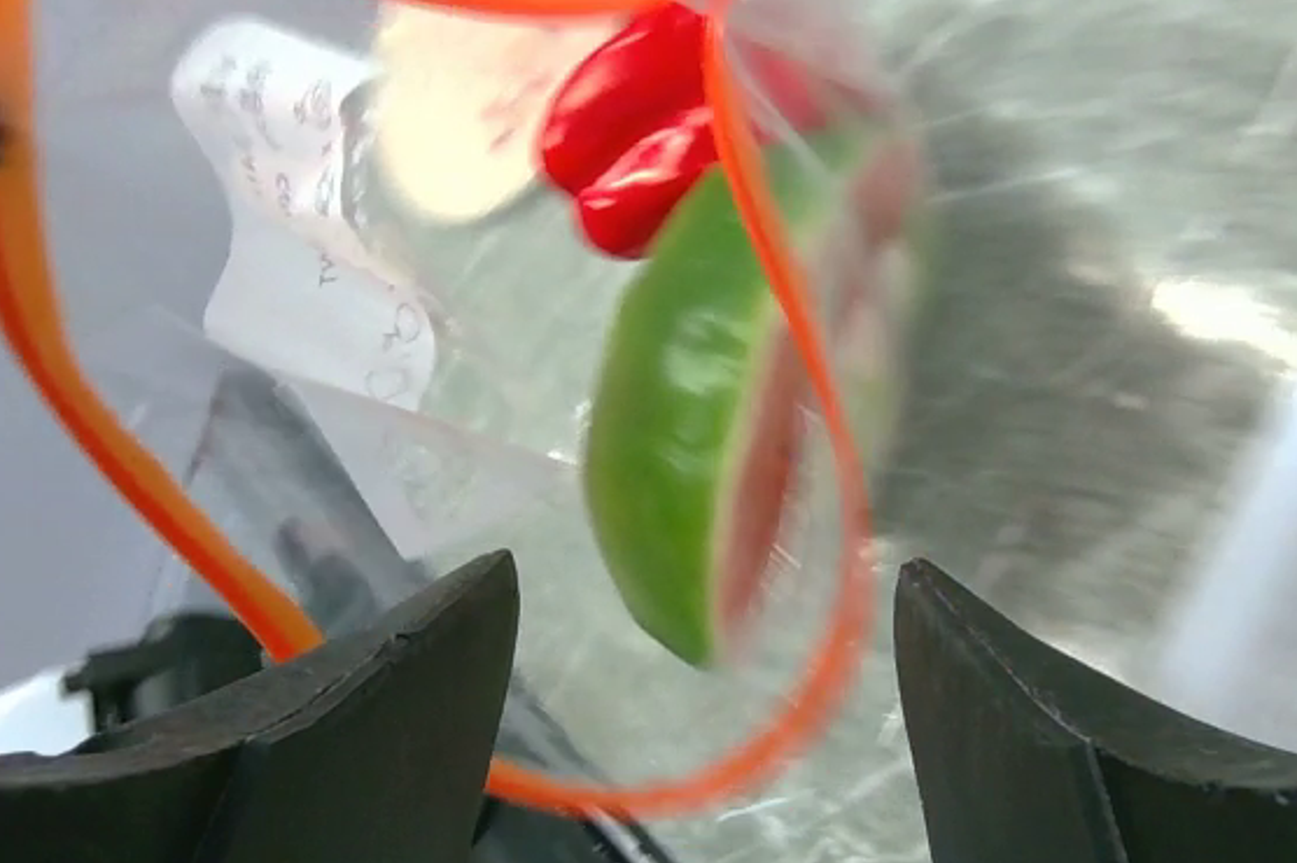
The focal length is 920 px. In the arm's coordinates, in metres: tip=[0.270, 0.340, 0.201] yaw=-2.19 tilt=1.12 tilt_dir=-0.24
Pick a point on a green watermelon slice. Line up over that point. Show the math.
Green watermelon slice: pixel (696, 425)
Going straight down, the gripper lands at: (1078, 577)
Error right in the image ~ -0.016 m
Error up in the image ~ 0.029 m
Image right, in the arm's axes = (cos(yaw), sin(yaw)) = (cos(-2.19), sin(-2.19)) = (-0.580, -0.814)
Image up, in the arm's axes = (-sin(yaw), cos(yaw)) = (0.814, -0.580)
Move = error right * image right + error up * image up = -0.016 * (-0.580, -0.814) + 0.029 * (0.814, -0.580) = (0.033, -0.004) m
New position = tip + move = (0.270, 0.340) + (0.033, -0.004) = (0.303, 0.336) m
Distance to move = sqrt(0.033**2 + (-0.004)**2) = 0.033 m
Lined up to begin with (within 0.02 m)? 0.033 >= 0.02, so no
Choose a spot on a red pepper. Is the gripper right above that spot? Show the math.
Red pepper: pixel (628, 131)
Going straight down, the gripper lands at: (1078, 577)
Error right in the image ~ -0.077 m
Error up in the image ~ 0.124 m
Image right, in the arm's axes = (cos(yaw), sin(yaw)) = (cos(-2.19), sin(-2.19)) = (-0.580, -0.814)
Image up, in the arm's axes = (-sin(yaw), cos(yaw)) = (0.814, -0.580)
Move = error right * image right + error up * image up = -0.077 * (-0.580, -0.814) + 0.124 * (0.814, -0.580) = (0.146, -0.009) m
New position = tip + move = (0.270, 0.340) + (0.146, -0.009) = (0.416, 0.331) m
Distance to move = sqrt(0.146**2 + (-0.009)**2) = 0.146 m
Lined up (within 0.02 m)? 0.146 >= 0.02, so no
